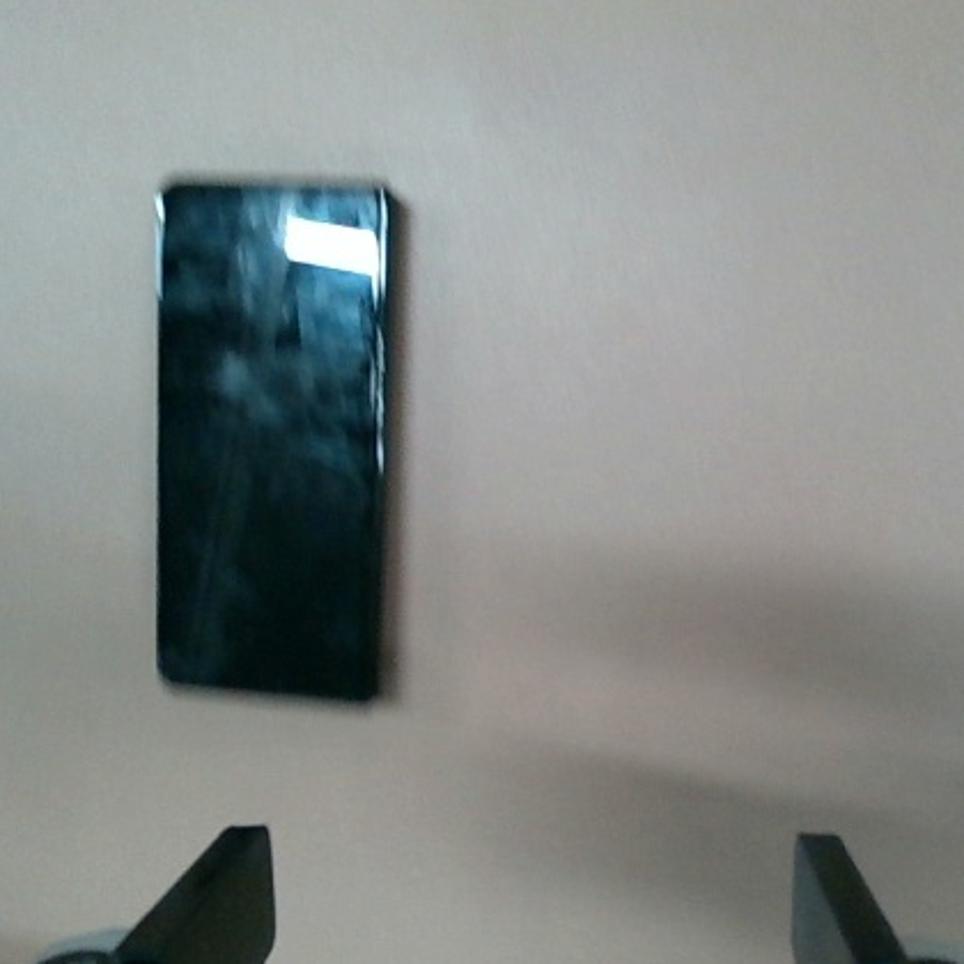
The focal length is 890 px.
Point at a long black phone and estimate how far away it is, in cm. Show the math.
Position in the image: (269, 285)
Edge pixels: (264, 692), (275, 185)
Apparent size = √((275 − 264)² + (692 − 185)²) = 507 px
Physical size ≈ 15.7 cm
Distance from the camera = focal length × physical size / apparent size = 890 × 15.7 / 507 = 27.6 cm
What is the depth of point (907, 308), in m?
0.259
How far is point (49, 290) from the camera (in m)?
0.279
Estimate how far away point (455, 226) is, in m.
0.267
